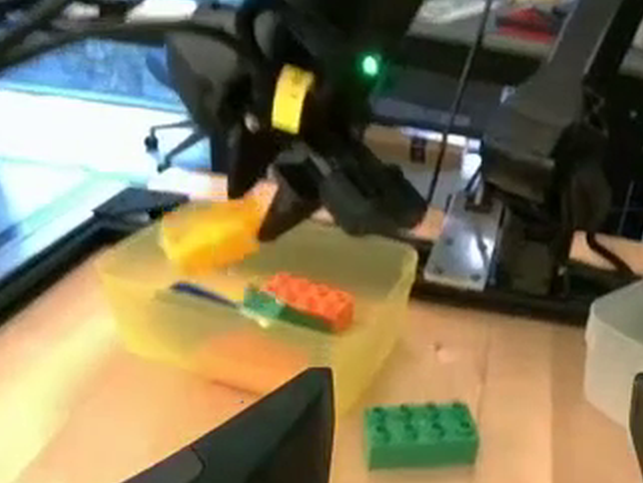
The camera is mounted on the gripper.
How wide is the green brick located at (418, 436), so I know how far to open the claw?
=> 3.4 centimeters
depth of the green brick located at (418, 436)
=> 36.7 centimeters
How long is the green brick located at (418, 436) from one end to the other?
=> 6.3 centimeters
